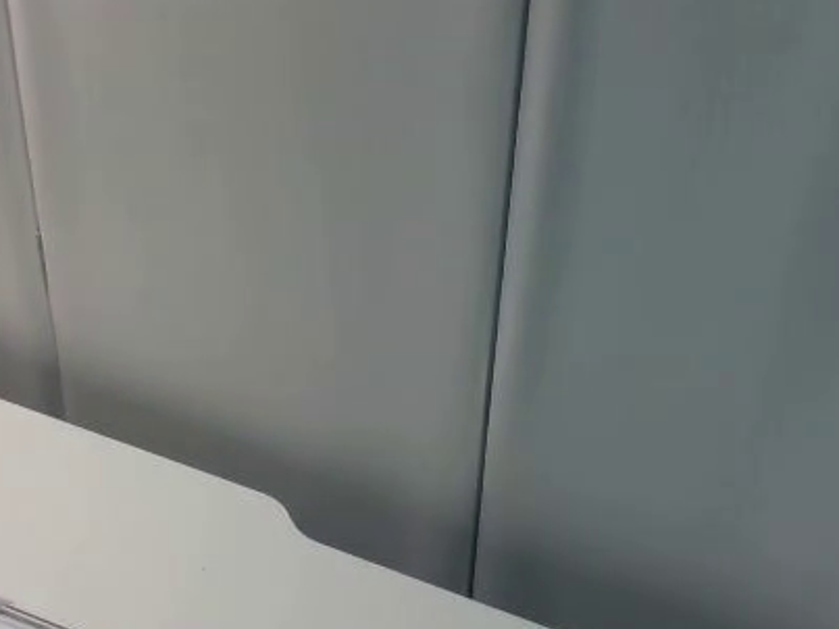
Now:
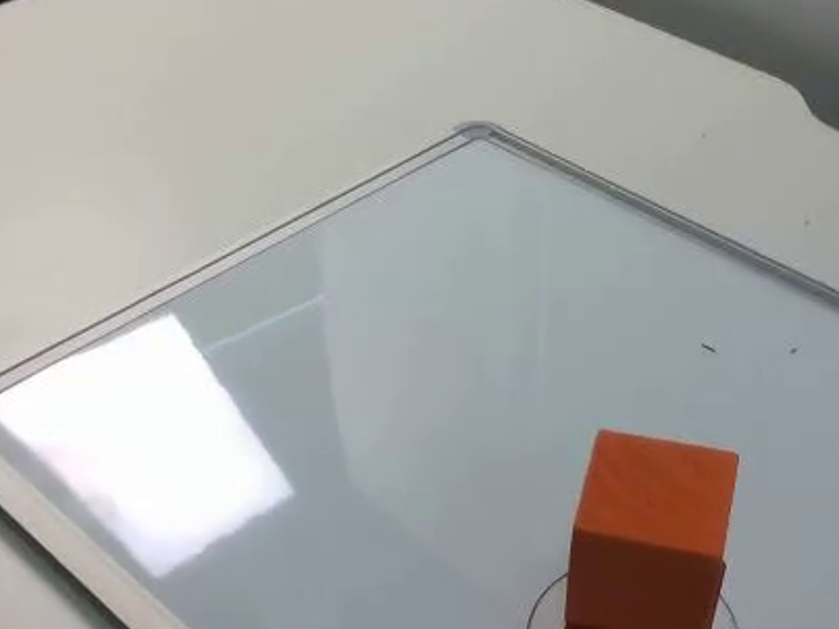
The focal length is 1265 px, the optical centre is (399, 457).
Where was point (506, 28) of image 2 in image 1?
[10, 472]
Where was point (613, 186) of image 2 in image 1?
out of view
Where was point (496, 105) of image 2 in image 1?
[6, 567]
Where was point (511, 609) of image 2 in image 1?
out of view
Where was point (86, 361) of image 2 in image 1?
out of view
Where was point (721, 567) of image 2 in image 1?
out of view
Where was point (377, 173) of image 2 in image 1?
out of view
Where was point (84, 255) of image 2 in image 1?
out of view
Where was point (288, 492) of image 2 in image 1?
out of view
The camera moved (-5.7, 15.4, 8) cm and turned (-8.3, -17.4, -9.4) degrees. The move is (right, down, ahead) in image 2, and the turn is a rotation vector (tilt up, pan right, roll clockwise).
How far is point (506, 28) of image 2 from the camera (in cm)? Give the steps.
Same point in image 1: (10, 472)
Lens distortion: small
Corrected for the turn = (10, 472) rotated by (8.3, 17.4, 9.4) degrees = (420, 260)
Shift in y = 260 − 28 = 232 px
Pixels from centre = 260 − 457 = -197 px
Depth = (focal length × move down − pixels from centre × move ahead) ÷ shift = (1265 × 15.4 − (-197) × 8) ÷ 232 = (19481 − (-1576)) ÷ 232 = 21057 ÷ 232 = 90.8 cm
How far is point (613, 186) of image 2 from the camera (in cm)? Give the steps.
Same point in image 1: out of view, so can't triangulate
Estimated depth ≈ 75.1 cm
